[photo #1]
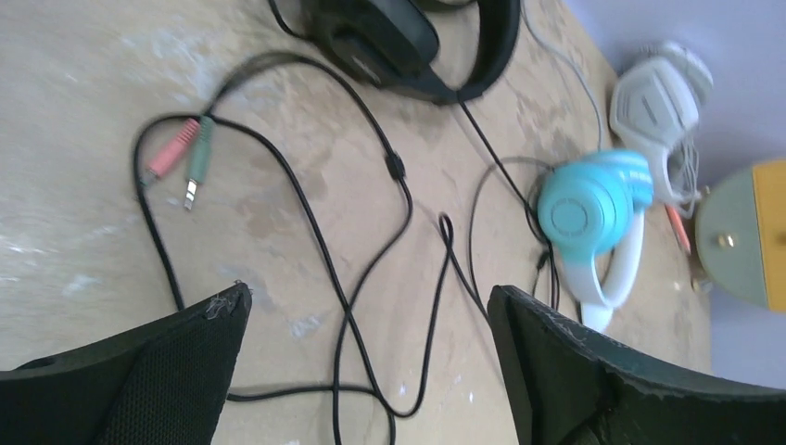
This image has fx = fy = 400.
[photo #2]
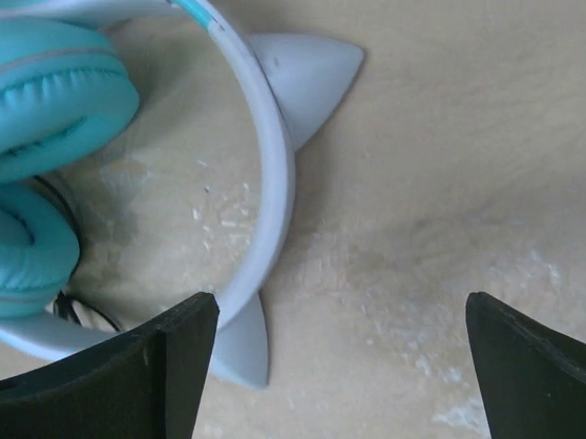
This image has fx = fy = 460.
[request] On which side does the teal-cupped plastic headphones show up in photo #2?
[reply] left
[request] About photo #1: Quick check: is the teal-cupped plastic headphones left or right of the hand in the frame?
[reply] right
